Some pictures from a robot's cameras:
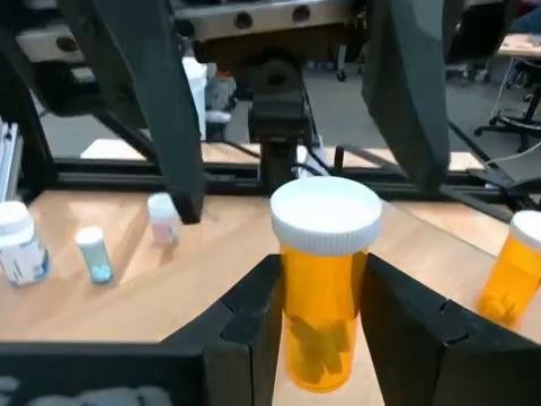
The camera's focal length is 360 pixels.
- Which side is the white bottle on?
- Left.
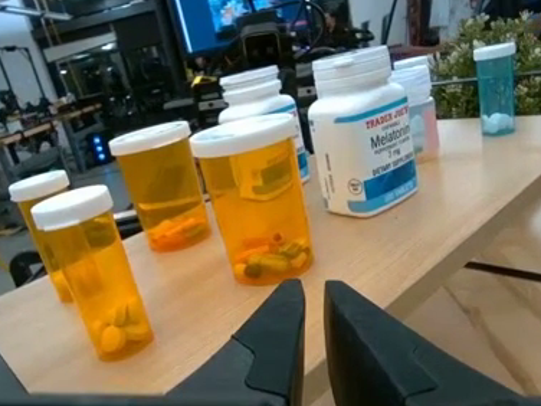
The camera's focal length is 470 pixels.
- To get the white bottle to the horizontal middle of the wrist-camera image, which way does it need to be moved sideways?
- Left.
